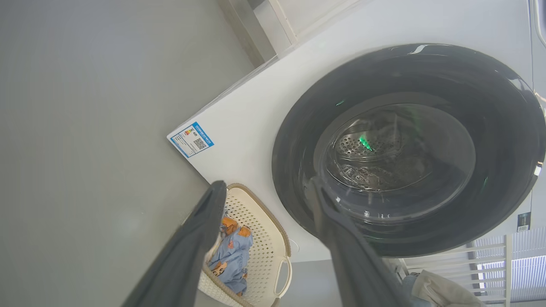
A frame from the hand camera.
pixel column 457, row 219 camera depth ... 0.423 meters.
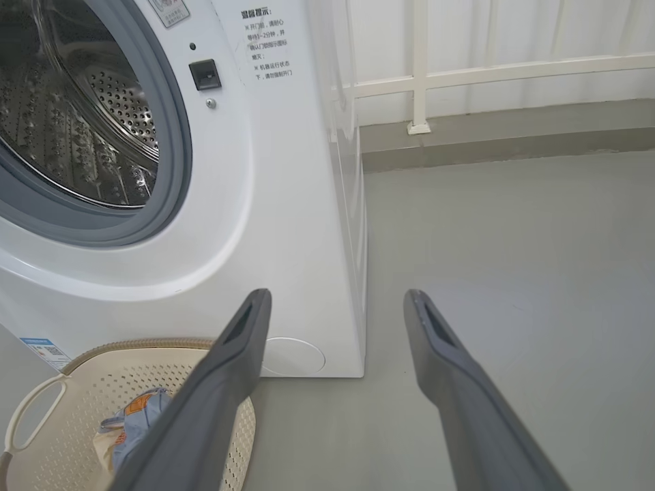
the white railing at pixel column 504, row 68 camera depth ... 0.933 meters.
